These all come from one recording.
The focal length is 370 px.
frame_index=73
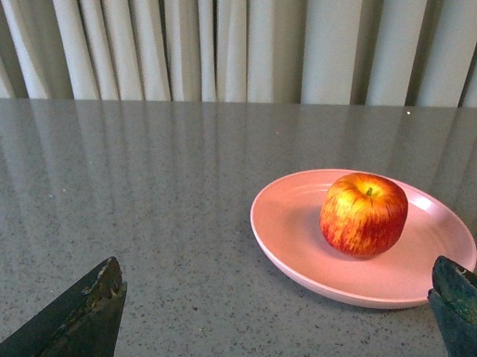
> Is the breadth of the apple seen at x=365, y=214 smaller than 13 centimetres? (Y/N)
Y
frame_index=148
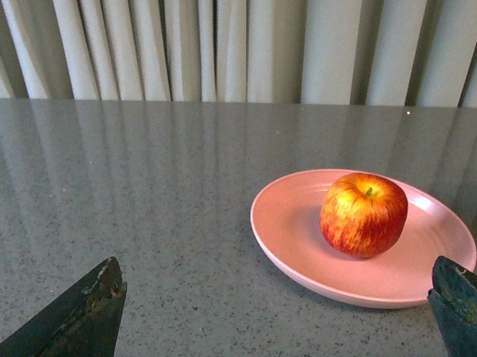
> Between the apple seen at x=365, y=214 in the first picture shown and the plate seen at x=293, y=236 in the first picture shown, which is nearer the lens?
apple
